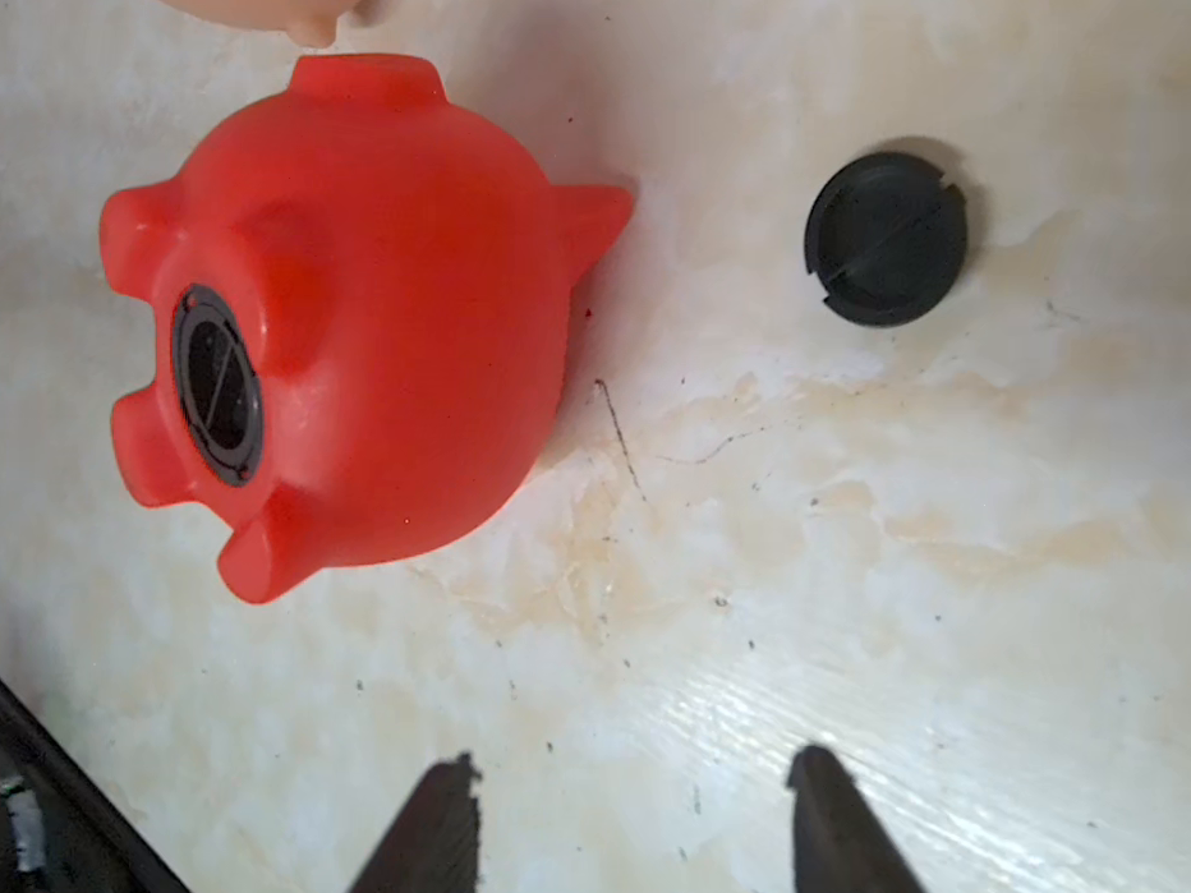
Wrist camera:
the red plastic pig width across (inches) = 4
